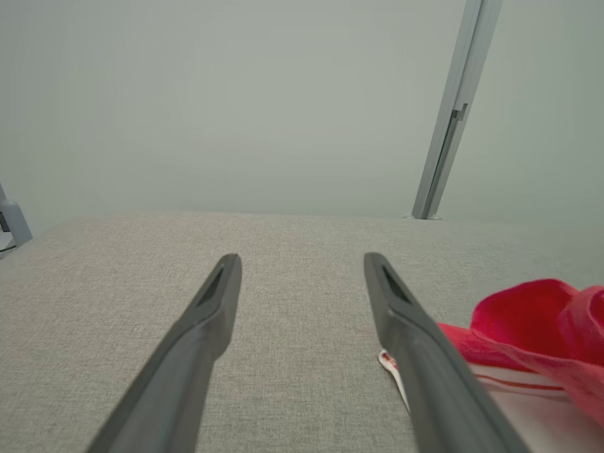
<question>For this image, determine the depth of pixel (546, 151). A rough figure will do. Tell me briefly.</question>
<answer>Depth: 27 inches.</answer>
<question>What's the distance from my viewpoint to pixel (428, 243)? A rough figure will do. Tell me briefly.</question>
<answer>15 inches or so.</answer>
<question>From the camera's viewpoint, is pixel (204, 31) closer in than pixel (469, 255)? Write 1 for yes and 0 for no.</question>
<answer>0</answer>
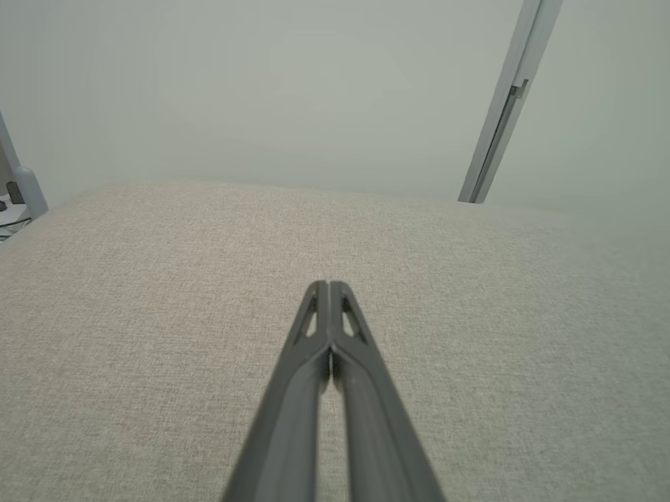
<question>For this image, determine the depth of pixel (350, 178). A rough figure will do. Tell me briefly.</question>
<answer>Depth: 30 inches.</answer>
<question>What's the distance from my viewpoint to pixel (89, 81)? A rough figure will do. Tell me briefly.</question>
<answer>26 inches or so.</answer>
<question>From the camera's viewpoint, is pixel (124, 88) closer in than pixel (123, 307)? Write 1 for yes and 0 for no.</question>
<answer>0</answer>
